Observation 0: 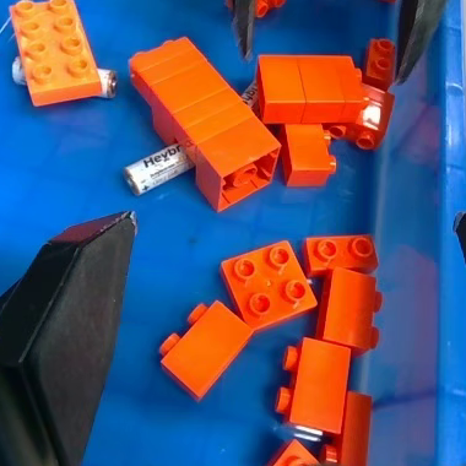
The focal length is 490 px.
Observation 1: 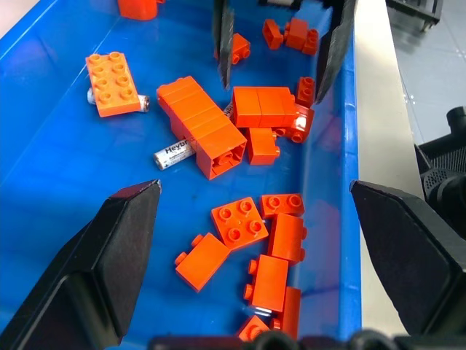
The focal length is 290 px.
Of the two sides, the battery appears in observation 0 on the left.
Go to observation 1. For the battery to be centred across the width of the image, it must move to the right.
